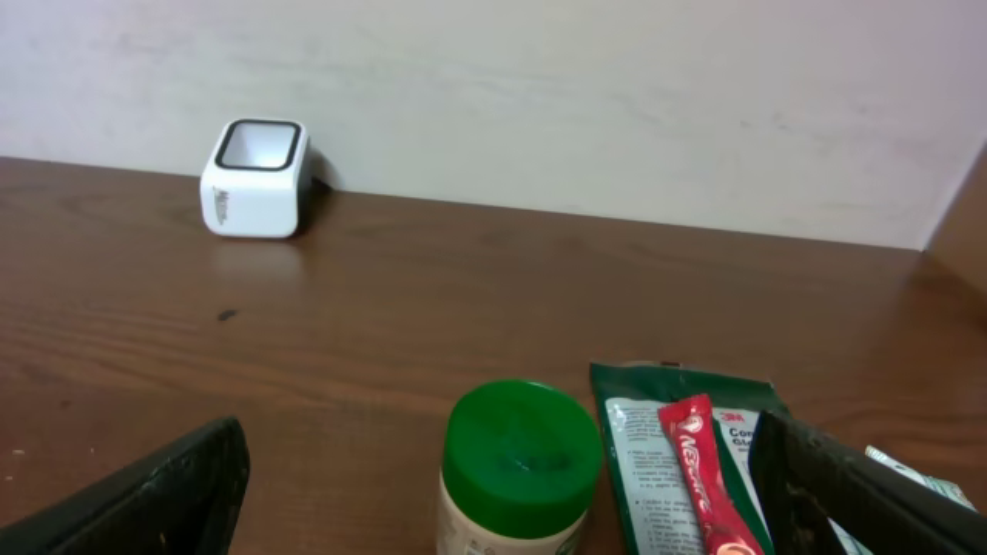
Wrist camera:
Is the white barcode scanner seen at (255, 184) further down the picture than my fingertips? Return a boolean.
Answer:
False.
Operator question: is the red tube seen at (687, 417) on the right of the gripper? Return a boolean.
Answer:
True
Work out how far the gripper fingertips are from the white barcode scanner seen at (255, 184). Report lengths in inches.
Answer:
Approx. 17.5 inches.
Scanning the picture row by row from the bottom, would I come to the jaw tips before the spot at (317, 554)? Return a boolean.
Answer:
False.
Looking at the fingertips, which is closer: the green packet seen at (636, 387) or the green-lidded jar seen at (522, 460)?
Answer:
The green-lidded jar.
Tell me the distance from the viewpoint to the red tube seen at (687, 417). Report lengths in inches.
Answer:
Approx. 11.9 inches.
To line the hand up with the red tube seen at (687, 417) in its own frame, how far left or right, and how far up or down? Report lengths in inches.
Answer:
4.7 inches to the right, 5.2 inches down.
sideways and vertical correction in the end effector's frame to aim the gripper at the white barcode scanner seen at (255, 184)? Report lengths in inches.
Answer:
8.7 inches to the left, 1.7 inches down.
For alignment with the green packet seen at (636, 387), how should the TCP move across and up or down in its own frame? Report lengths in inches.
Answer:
4.1 inches to the right, 5.9 inches down.
